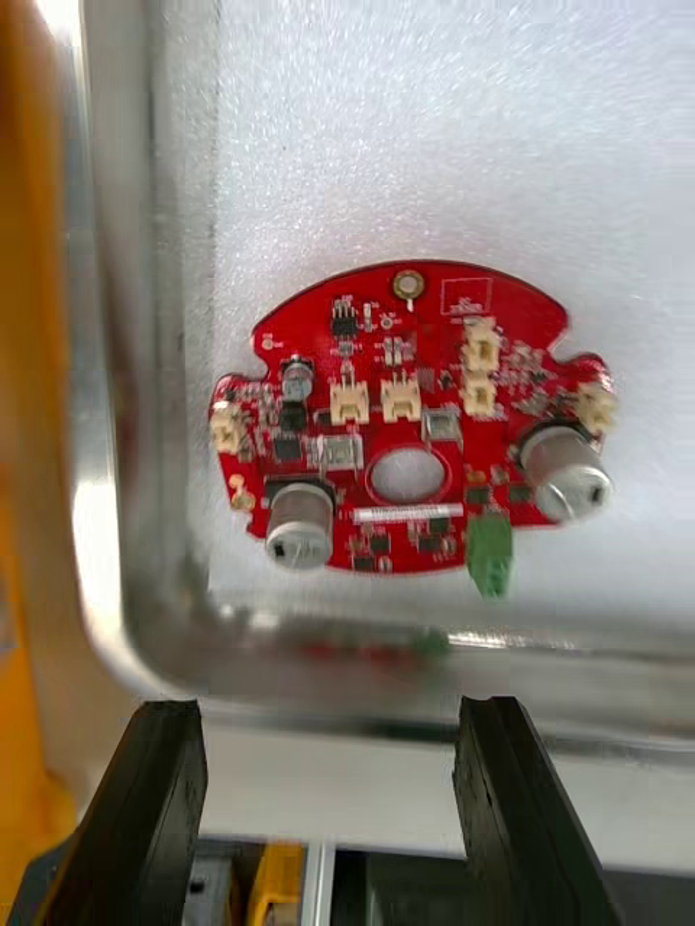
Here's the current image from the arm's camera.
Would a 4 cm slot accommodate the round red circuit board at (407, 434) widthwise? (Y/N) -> N
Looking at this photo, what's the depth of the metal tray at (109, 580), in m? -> That's 0.136 m.
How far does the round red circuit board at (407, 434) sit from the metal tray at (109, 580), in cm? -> Around 7.9 cm, point to point.
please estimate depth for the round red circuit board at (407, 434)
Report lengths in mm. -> Roughly 131 mm.
